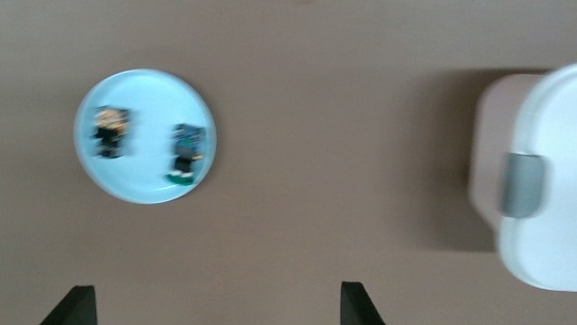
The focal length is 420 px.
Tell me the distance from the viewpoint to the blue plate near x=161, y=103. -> Approximately 55.6 centimetres.
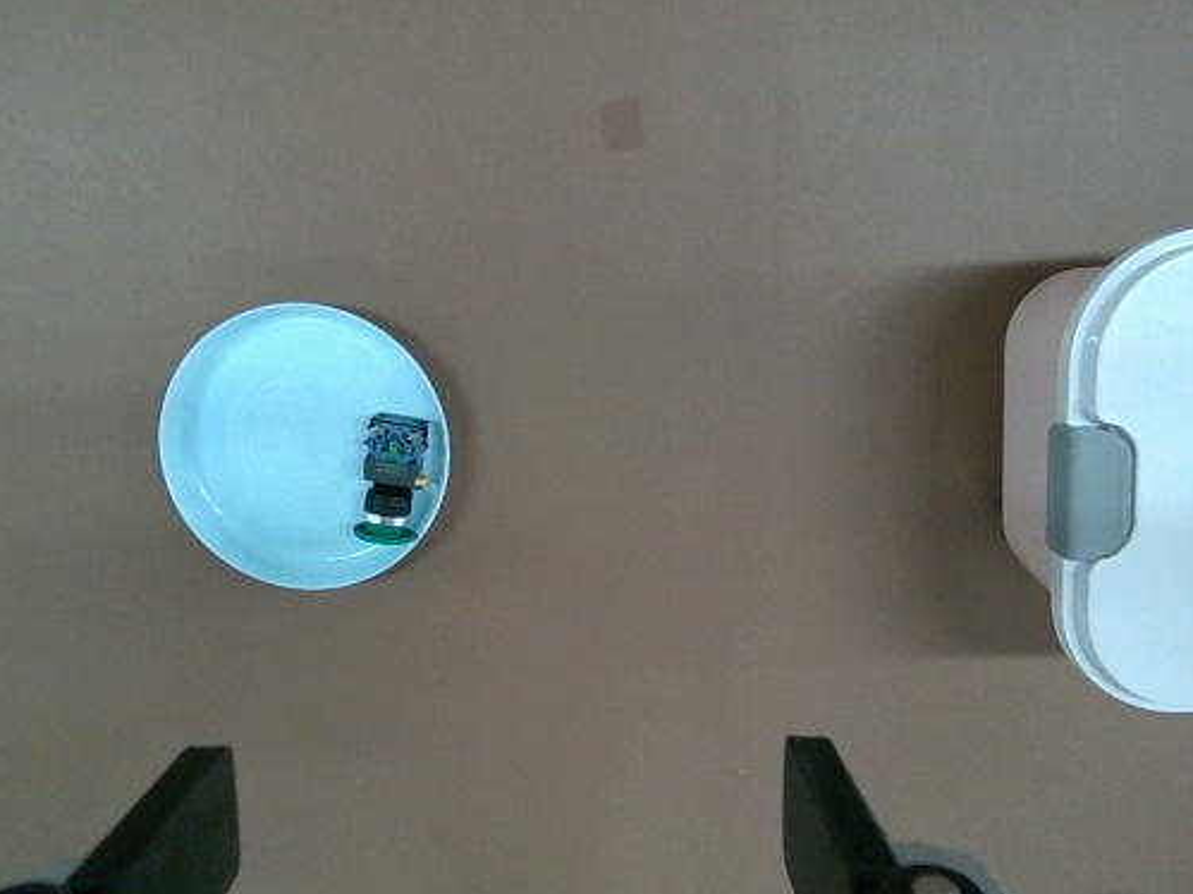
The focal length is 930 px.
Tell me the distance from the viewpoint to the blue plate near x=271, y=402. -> Approximately 59.1 centimetres.
